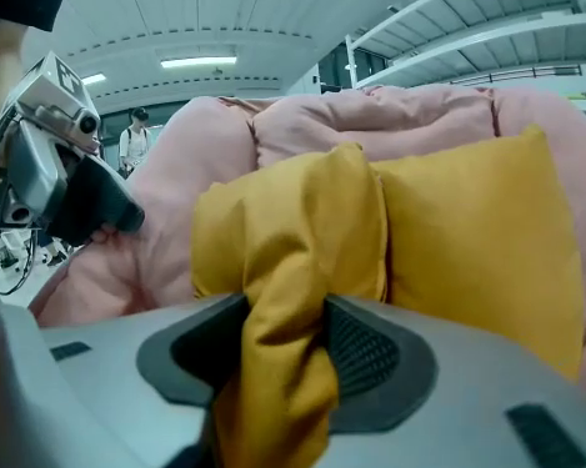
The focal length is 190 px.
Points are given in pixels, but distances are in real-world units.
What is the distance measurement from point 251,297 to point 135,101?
5356 millimetres

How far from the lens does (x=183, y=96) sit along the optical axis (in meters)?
3.196

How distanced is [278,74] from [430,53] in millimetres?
3759

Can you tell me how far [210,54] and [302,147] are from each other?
12.565 ft

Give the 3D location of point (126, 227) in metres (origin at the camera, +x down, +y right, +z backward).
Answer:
(-0.001, -0.133, -0.123)

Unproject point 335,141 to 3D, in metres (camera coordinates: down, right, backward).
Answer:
(-0.100, 0.047, -0.187)

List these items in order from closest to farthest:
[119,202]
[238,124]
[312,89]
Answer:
[119,202], [238,124], [312,89]

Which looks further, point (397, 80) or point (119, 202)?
point (397, 80)

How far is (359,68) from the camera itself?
4.400 meters

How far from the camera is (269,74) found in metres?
3.266

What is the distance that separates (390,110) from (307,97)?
10.8 centimetres

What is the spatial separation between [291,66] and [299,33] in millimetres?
1117

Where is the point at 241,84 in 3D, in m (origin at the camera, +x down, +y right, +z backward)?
(-3.471, -1.210, -3.468)

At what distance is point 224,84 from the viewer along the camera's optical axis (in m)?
3.346

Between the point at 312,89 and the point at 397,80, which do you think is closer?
the point at 397,80

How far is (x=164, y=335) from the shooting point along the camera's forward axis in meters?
0.057

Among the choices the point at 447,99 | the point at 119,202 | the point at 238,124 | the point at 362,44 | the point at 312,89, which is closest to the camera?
the point at 119,202

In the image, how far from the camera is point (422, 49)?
109.8 cm

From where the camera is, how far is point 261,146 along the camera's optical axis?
0.775 feet

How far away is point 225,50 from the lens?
2.159 metres

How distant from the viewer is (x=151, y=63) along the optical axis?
194.4cm

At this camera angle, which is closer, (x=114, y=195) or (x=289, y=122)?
(x=114, y=195)

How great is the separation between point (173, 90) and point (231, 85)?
1381mm
